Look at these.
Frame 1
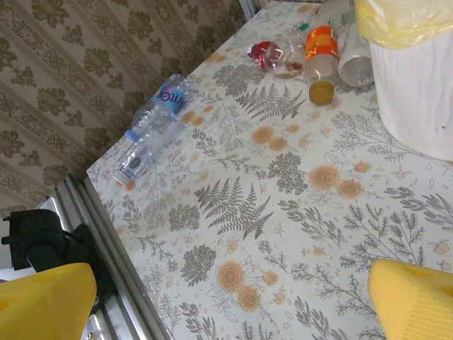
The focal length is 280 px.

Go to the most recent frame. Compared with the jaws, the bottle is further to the right in the image.
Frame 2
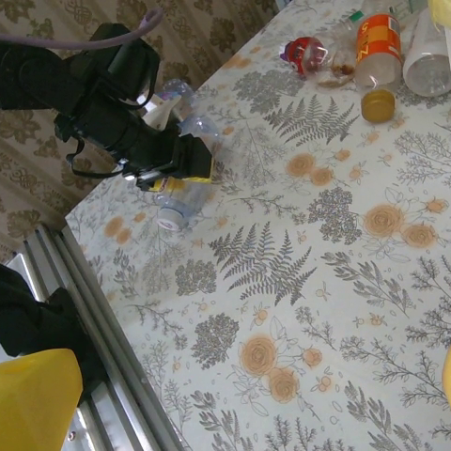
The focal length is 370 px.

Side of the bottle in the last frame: right.
